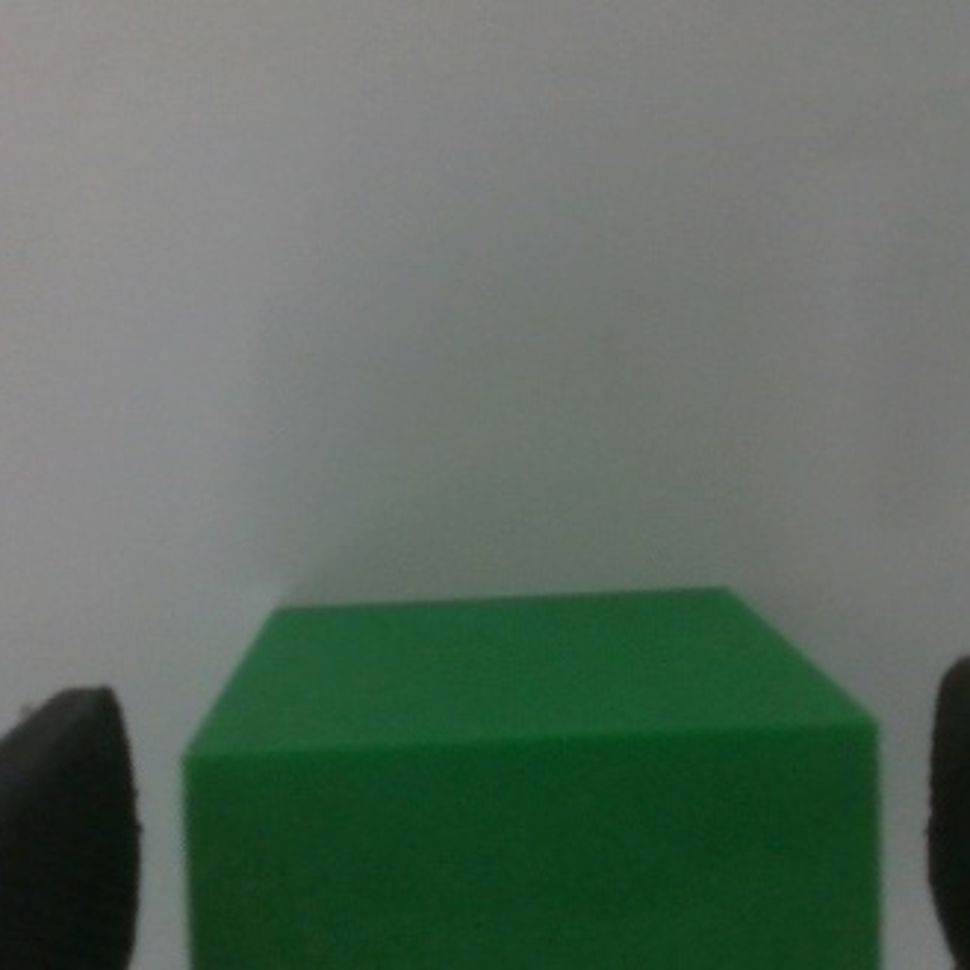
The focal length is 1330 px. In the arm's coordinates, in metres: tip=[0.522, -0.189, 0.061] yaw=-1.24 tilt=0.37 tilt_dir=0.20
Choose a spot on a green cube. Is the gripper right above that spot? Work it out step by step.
Green cube: pixel (517, 782)
Spot straight below the gripper: (557, 766)
Offset right in the picture ≈ -0.004 m
Offset up in the picture ≈ 0.003 m
Picture right, in the arm's axes = (cos(yaw), sin(yaw)) = (cos(-1.24), sin(-1.24)) = (0.325, -0.946)
Picture up, in the arm's axes = (-sin(yaw), cos(yaw)) = (0.946, 0.325)
Move = offset right × picture right + offset up × picture up = -0.004 × (0.325, -0.946) + 0.003 × (0.946, 0.325) = (0.002, 0.005) m
Goal = tip + move = (0.522, -0.189) + (0.002, 0.005) = (0.524, -0.184) m
Length of the move = √(0.002² + 0.005²) = 0.005 m
Lined up (within 0.02 m)? 0.005 < 0.02, so yes
